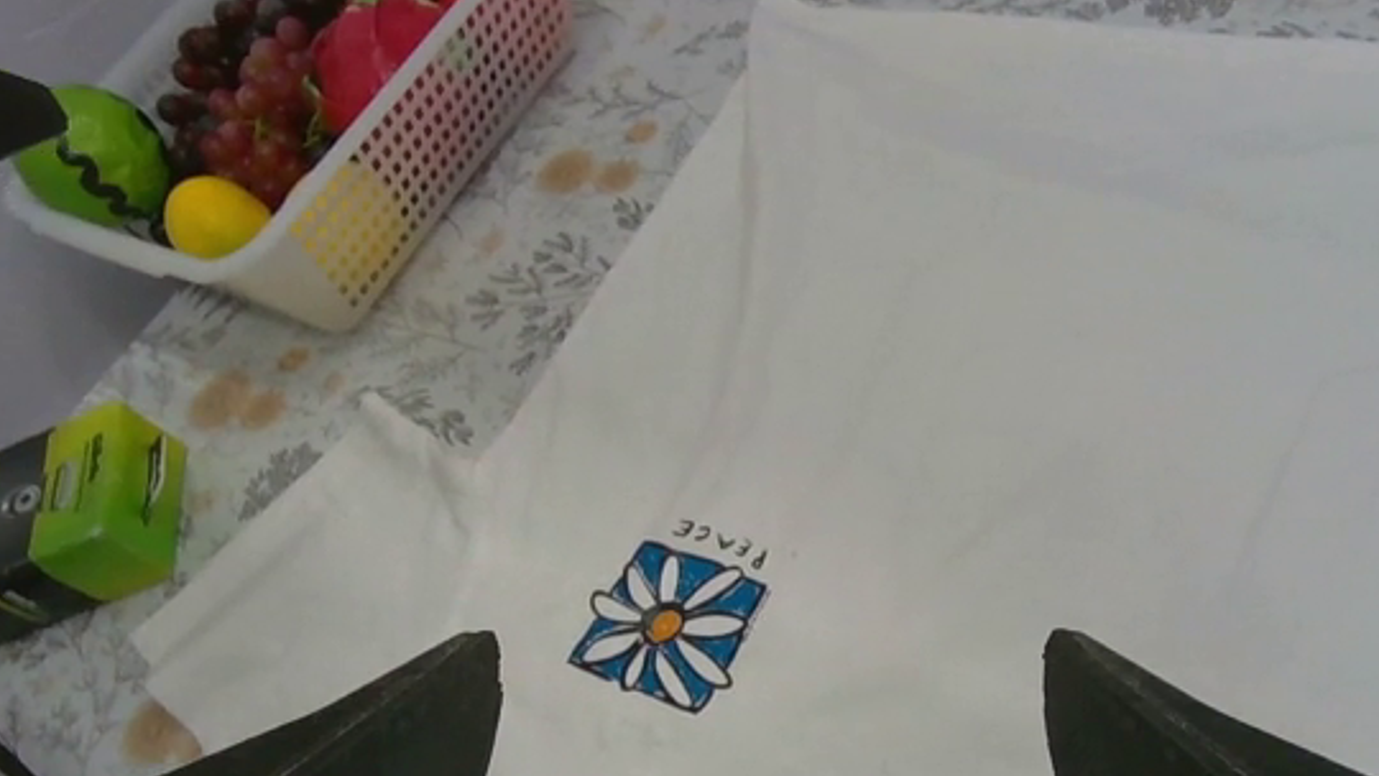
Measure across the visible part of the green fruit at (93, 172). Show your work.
Actual size ≈ 7.6 cm
Edges: (72, 215), (128, 103)
Size in pixels = sqrt((128 - 72)^2 + (215 - 103)^2) = 125 px
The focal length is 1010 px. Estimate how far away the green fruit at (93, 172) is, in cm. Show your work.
Depth = focal length * actual size / size in pixels = 1010 * 7.6 / 125 = 61.4 cm
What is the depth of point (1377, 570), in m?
0.387
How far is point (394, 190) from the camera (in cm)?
58.9
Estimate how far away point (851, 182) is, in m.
0.563
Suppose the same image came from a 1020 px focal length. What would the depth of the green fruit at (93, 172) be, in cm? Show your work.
Depth = focal length * actual size / size in pixels = 1020 * 7.6 / 125 = 62.0 cm
